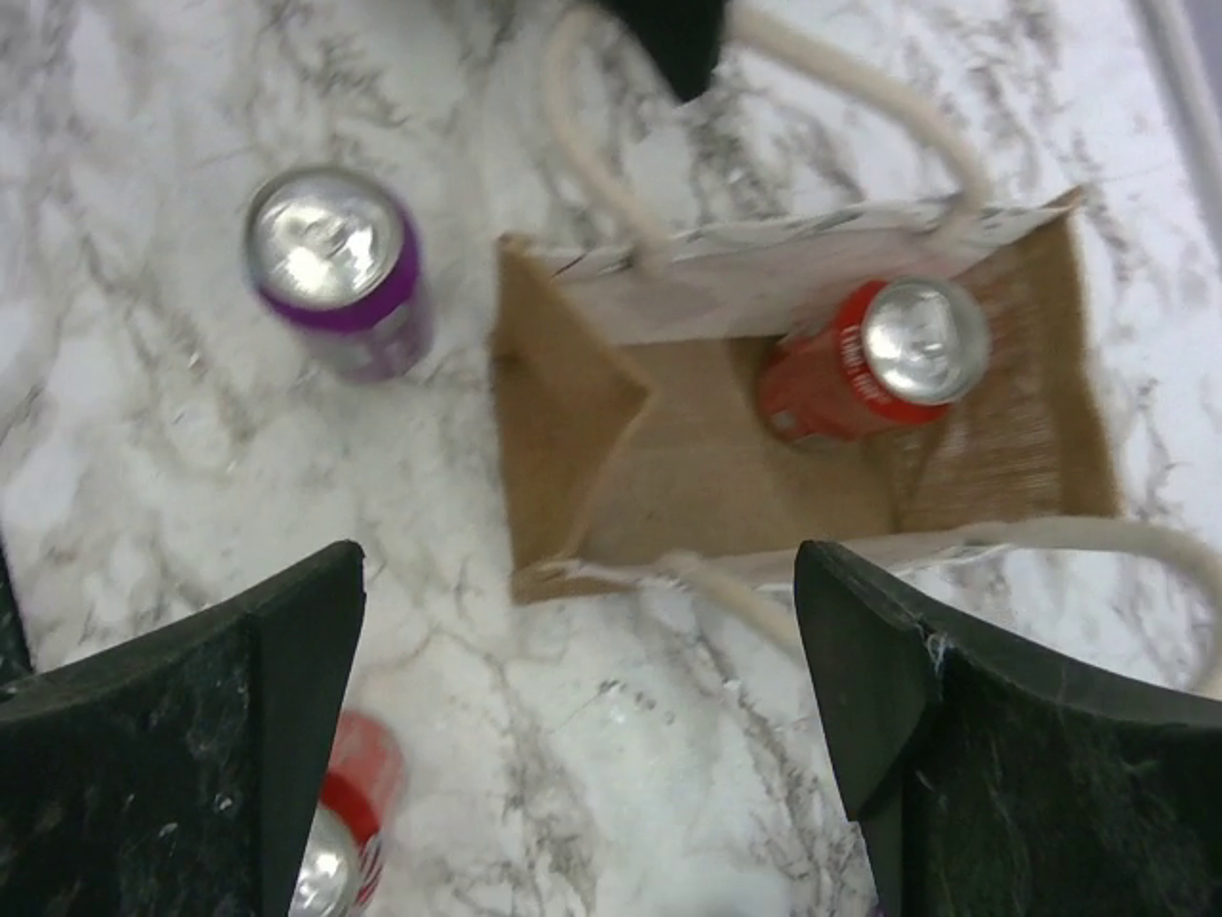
Question: Does the width of the purple can at x=333, y=243 exceed 10 centimetres? Yes or no?
Answer: no

Question: Could you check which is nearer to the camera, the red cola can at x=902, y=352 or the coarse-woven canvas bag?
Answer: red cola can

Question: Depth to the purple can at x=333, y=243, please. Report lengths in centimeters. A rough figure will do. Digits only.
Answer: 27

Question: 11 centimetres: is the red cola can at x=902, y=352 wider than that? Yes or no?
Answer: no

